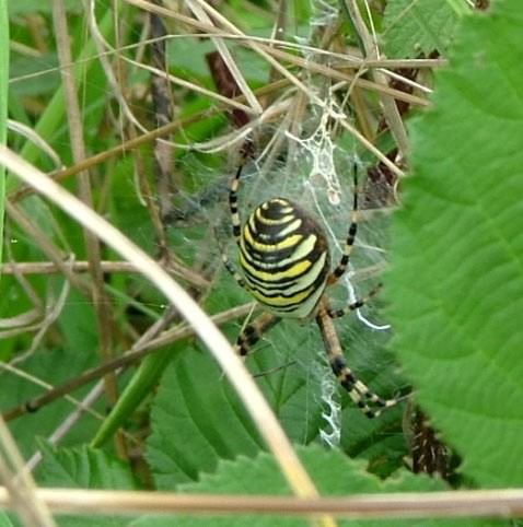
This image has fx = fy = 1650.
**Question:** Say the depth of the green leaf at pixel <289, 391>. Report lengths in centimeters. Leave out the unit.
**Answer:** 19.0

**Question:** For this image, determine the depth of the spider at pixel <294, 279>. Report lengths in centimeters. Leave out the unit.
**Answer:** 19.6

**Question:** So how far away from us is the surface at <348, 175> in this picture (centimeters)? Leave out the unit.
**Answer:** 19.9

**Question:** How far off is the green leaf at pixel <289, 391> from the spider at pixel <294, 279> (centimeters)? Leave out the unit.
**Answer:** 1.4

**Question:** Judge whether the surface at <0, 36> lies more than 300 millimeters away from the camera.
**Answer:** No.

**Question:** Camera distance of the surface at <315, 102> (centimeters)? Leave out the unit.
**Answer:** 19.0

